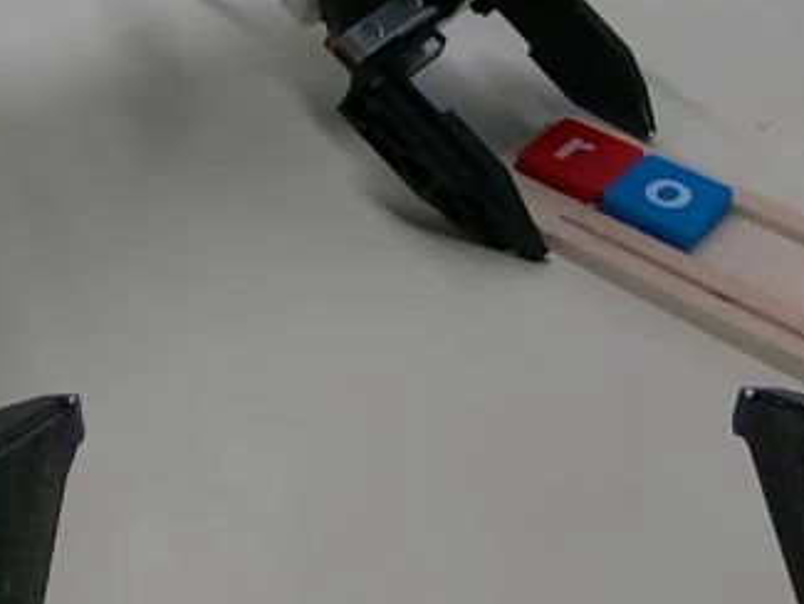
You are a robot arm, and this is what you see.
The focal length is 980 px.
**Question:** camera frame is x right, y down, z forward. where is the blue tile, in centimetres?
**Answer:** (11.1, -4.0, 29.9)

